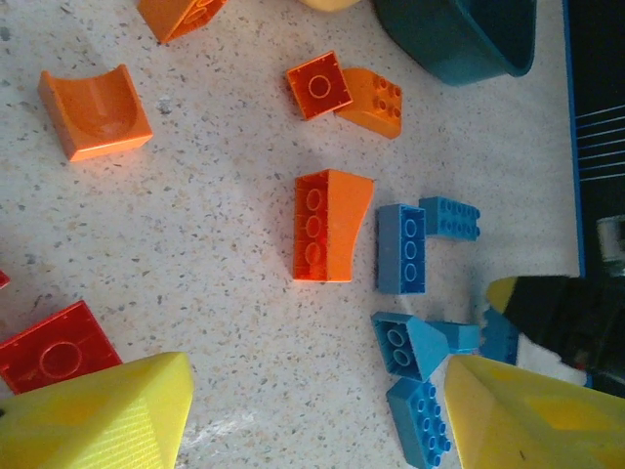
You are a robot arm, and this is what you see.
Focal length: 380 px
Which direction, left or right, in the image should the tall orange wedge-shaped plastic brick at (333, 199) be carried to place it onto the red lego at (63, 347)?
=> Left
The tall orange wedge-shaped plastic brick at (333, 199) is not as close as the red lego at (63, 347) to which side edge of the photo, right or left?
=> Left
